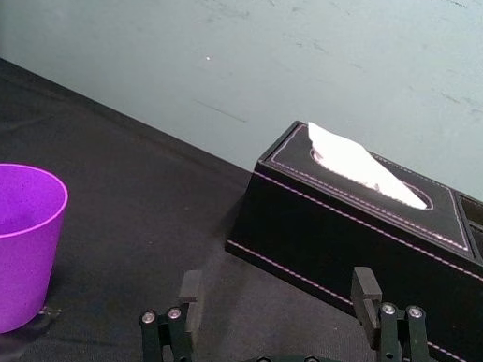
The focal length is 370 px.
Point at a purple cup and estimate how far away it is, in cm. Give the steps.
Location: (8, 207)
Edge pixels: (9, 164), (9, 330)
Size in pixels = 330 - 164 = 166 px
Actual size: about 9.5 cm
Distance from the camera = focal length * actual size / size in pixels = 370 * 9.5 / 166 = 21.2 cm
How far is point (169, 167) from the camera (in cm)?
41.2
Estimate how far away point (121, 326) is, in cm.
23.6
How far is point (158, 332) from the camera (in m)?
0.15
